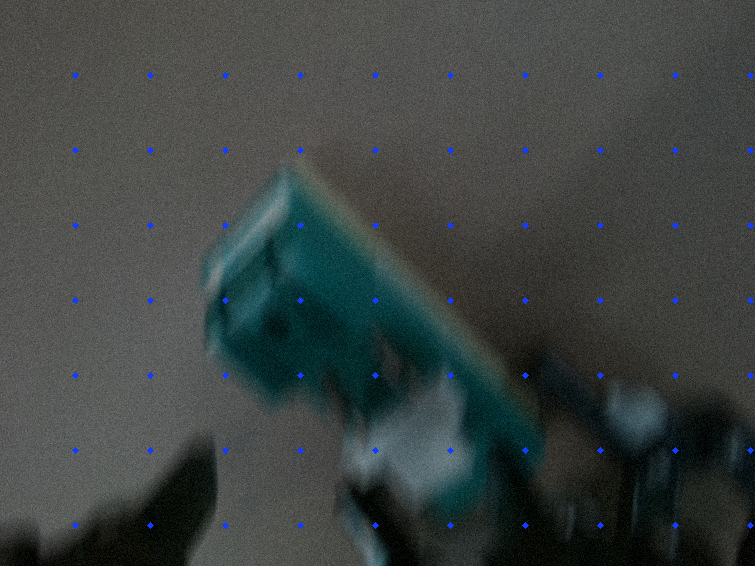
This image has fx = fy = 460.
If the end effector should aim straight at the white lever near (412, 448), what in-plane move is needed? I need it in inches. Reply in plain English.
The offset is 0.8 inches to the right and 0.7 inches up.

